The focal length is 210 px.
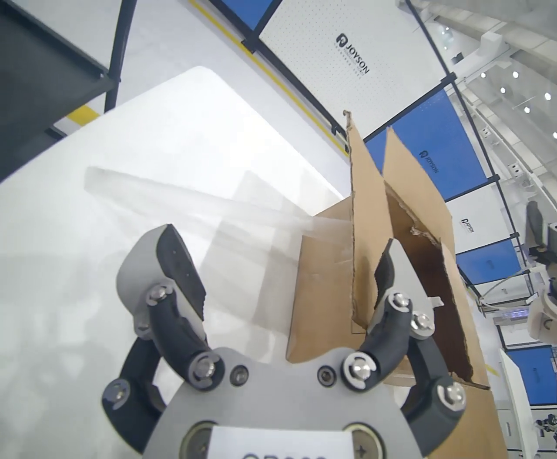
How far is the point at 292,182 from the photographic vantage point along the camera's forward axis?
0.432 metres

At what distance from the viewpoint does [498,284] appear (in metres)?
3.769

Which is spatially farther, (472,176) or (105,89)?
(472,176)

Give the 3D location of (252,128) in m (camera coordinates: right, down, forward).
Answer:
(-0.062, -0.203, 0.412)

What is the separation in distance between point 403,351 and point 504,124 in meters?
6.867

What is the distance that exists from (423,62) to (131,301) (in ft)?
8.439

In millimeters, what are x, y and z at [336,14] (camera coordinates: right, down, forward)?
(431, -1774, 1588)

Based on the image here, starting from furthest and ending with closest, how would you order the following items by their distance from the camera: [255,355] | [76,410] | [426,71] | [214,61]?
[426,71] → [214,61] → [255,355] → [76,410]

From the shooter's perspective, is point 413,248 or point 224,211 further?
point 413,248

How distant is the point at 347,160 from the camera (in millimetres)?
2379

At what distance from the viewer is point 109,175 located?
0.713 ft

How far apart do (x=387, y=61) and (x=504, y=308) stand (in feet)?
18.165

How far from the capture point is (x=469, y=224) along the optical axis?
2.966m

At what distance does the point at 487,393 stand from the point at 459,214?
3453 millimetres

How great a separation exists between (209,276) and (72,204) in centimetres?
15.3

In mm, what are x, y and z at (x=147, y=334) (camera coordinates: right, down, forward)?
(-52, 40, 76)

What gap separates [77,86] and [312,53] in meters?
2.069

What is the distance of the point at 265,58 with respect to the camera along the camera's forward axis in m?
1.949

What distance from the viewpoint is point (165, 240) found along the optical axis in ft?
0.315

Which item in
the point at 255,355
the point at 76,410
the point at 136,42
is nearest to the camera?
the point at 76,410

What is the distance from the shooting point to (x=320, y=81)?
6.588 ft

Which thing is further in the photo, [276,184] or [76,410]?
[276,184]

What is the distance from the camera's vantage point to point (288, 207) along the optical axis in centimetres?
39.4
